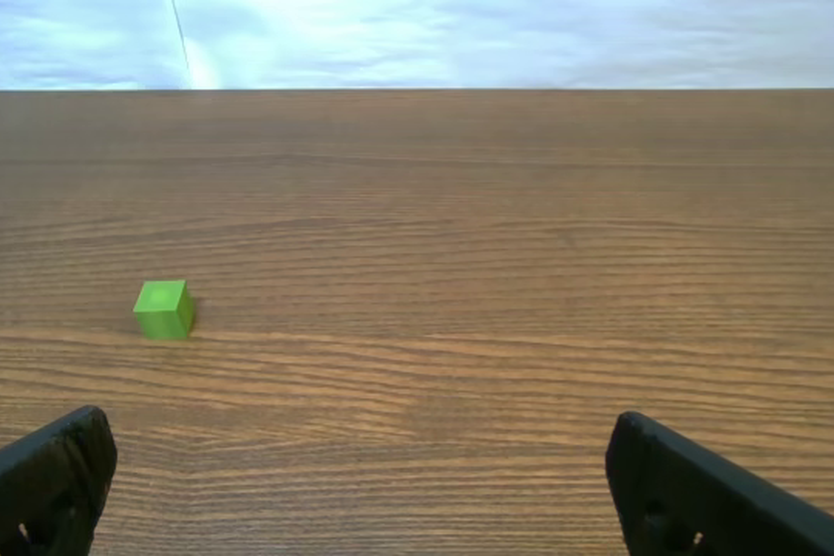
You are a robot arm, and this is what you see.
<question>how far to the small green plastic cube at pixel 166,308 from the fingertips
Options: 0.151 meters | 0.382 meters | 0.608 meters | 0.240 meters</question>
<answer>0.240 meters</answer>
